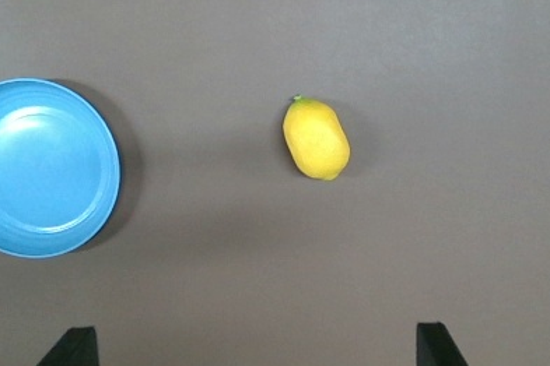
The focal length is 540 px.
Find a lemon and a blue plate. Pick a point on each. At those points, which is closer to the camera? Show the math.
Lemon: pixel (316, 143), depth ≈ 52.8 cm
Blue plate: pixel (31, 159), depth ≈ 59.8 cm
Compare the depths: 52.8 < 59.8
Closer: lemon
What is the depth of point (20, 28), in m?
0.591
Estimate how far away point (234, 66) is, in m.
0.586
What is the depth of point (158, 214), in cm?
60.7
